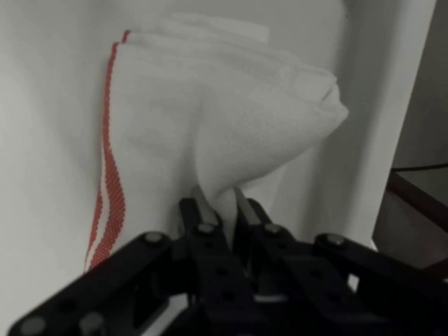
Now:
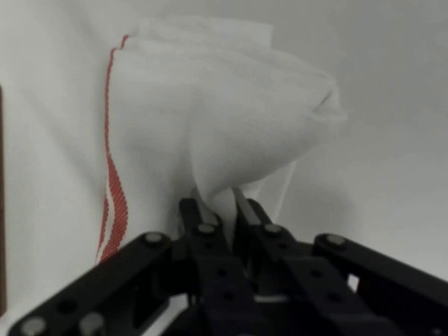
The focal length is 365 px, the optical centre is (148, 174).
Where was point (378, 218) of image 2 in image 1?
[24, 279]
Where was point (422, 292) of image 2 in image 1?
on the gripper
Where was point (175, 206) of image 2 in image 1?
moved
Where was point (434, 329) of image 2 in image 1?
on the gripper
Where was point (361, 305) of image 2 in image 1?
on the gripper
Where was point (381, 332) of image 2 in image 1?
on the gripper
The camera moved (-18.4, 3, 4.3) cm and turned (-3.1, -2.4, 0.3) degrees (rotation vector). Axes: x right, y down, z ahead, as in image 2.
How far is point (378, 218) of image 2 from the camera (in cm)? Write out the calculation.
In image 1: (24, 279)
Lens distortion: small
Without the rotation = (24, 279) rotated by (3.1, 2.4, -0.3) degrees = (43, 257)
Disparity in x = 43 - 378 = -335 px
Pixels from centre = 43 - 148 = -105 px
Depth = (focal length * move right - pixels from centre * move ahead) / disparity = (365 * (-18.4) - (-105) * 4.3) / (-335) = (-6716 - (-451.5)) / (-335) = -6264.5 / (-335) = 18.7 cm
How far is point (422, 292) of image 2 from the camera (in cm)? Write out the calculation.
In image 1: it moves with the camera, so can't triangulate
Estimated depth ~ 9.9 cm
